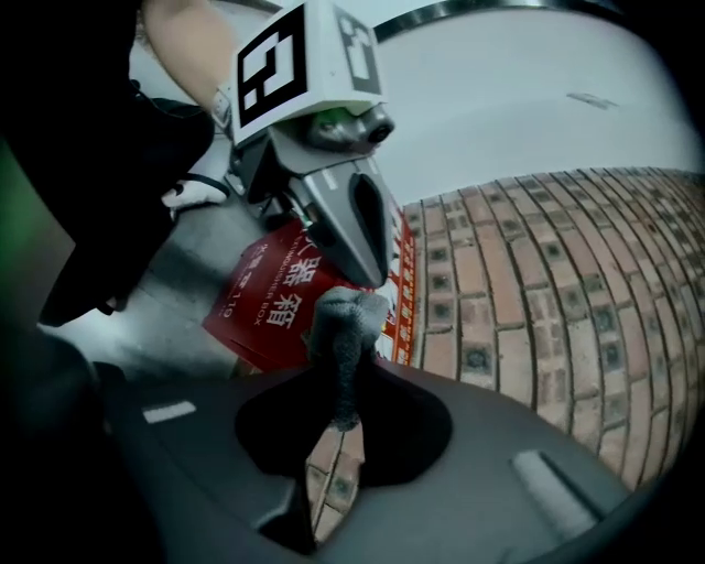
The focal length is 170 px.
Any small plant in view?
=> no
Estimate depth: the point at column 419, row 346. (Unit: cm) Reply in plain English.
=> The distance between the lens and the point at column 419, row 346 is 27.2 centimetres.
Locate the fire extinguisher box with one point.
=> column 270, row 299
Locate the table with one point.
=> I can't tell, because I don't see any table.
